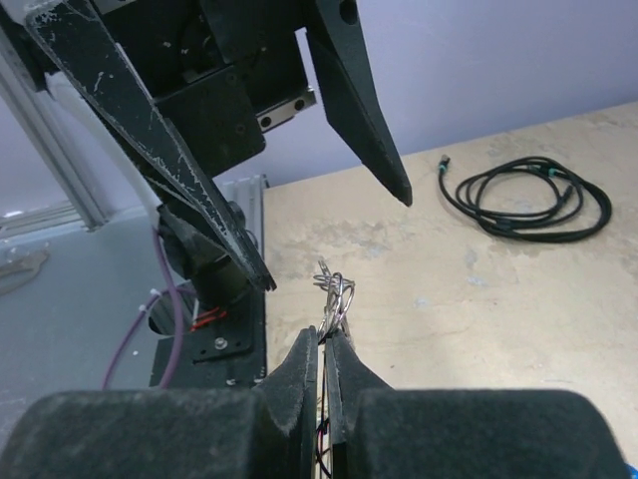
Q1. Which is nearest the camera out of pixel 577,356 and pixel 309,261?
A1. pixel 577,356

Q2. Report the point-to-point distance between pixel 211,31 and pixel 424,344. A rough figure will do.
A2. 37 cm

Q3. Please identify which of pixel 606,273 and pixel 96,109 is nearest the camera.
A3. pixel 96,109

Q4. Quick one: depth of pixel 161,282? A rough figure will do.
A4. 60 cm

